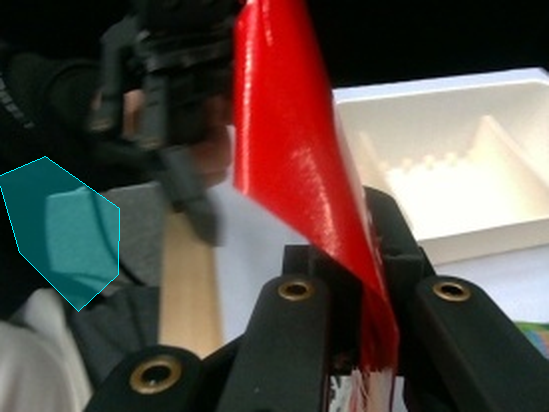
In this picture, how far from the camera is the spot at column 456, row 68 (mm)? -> The spot at column 456, row 68 is at a depth of 1353 mm.
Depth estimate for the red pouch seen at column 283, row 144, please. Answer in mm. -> The distance from the camera to the red pouch seen at column 283, row 144 is 78 mm.
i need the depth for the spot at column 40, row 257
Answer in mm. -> The camera sees the spot at column 40, row 257 at a depth of 466 mm.
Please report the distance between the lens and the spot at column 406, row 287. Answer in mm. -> The estimated depth of the spot at column 406, row 287 from the camera is 77 mm.
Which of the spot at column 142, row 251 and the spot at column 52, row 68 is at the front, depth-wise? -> Between the spot at column 142, row 251 and the spot at column 52, row 68, the one that comes first in depth is the spot at column 52, row 68.
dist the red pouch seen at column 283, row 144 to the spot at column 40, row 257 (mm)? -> The actual distance between the red pouch seen at column 283, row 144 and the spot at column 40, row 257 is close to 463 mm.
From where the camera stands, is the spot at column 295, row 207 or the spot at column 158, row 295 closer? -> The nearer to the camera, of the spot at column 295, row 207 and the spot at column 158, row 295, is the spot at column 295, row 207.
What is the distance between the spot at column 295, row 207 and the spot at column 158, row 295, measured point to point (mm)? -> Taking depth into account, the spot at column 295, row 207 and the spot at column 158, row 295 are 377 mm apart.
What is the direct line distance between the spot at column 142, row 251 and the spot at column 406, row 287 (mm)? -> The 3D distance between the spot at column 142, row 251 and the spot at column 406, row 287 comes to 1299 mm.
